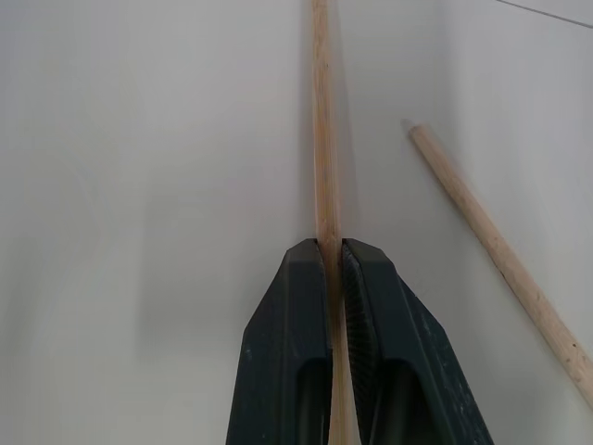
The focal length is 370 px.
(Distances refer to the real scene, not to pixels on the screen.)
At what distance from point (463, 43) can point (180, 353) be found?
0.138 meters

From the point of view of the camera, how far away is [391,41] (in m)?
0.124

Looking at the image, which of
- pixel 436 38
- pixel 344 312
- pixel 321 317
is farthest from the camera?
pixel 436 38

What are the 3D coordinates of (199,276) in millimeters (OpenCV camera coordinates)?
(-27, 15, 101)

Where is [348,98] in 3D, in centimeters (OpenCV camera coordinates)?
(1.7, -4.0, 11.7)

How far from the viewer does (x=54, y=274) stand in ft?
0.324

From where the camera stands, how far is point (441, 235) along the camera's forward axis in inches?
4.35

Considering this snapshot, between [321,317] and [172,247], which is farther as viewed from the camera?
[172,247]

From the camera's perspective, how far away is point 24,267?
0.099 meters

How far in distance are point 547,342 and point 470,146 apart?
0.064m

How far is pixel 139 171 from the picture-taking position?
0.106 m

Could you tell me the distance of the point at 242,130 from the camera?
0.110 metres

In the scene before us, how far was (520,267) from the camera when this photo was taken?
0.111 metres

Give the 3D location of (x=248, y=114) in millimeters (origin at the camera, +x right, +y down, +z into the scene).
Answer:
(-15, -33, 112)

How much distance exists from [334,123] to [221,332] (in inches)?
2.77

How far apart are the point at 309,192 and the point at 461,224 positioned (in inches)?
1.91

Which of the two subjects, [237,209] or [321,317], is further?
[237,209]

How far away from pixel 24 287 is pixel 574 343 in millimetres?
157

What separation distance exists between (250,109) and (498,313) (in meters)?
0.096

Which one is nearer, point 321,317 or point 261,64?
point 321,317

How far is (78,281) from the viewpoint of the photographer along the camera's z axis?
99 mm

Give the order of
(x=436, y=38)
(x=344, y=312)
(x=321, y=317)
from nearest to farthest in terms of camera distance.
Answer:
(x=321, y=317) < (x=344, y=312) < (x=436, y=38)

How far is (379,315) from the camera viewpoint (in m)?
0.066
